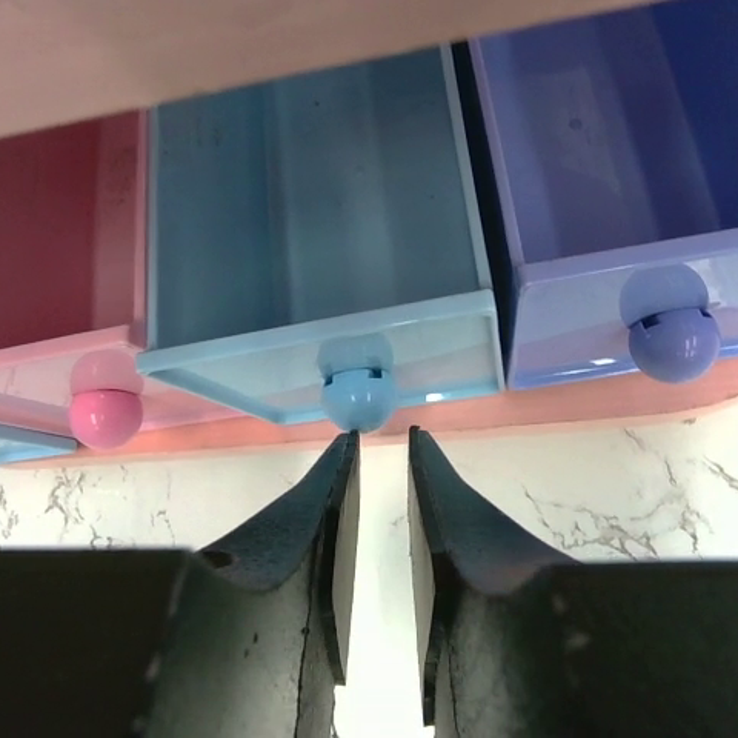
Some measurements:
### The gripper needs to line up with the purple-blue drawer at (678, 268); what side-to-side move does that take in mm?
56 mm to the right

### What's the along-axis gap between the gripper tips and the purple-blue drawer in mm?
around 5 mm

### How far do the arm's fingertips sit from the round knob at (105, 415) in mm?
around 70 mm

